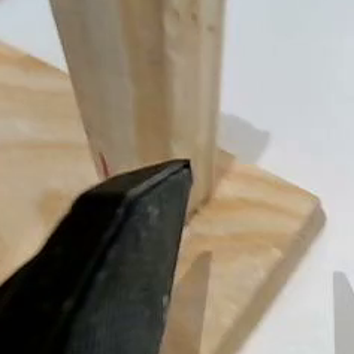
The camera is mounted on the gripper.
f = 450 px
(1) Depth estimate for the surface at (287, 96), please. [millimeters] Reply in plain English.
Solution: The estimated depth of the surface at (287, 96) from the camera is 193 mm.
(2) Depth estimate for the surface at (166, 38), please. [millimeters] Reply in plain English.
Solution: The estimated depth of the surface at (166, 38) from the camera is 108 mm.
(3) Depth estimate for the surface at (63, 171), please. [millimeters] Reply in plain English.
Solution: The estimated depth of the surface at (63, 171) from the camera is 190 mm.
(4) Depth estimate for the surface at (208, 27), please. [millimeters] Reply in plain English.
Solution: The estimated depth of the surface at (208, 27) from the camera is 111 mm.
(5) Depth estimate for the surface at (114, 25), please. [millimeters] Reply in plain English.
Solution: The estimated depth of the surface at (114, 25) from the camera is 110 mm.
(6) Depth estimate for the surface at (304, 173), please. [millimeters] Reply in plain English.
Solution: The estimated depth of the surface at (304, 173) from the camera is 171 mm.
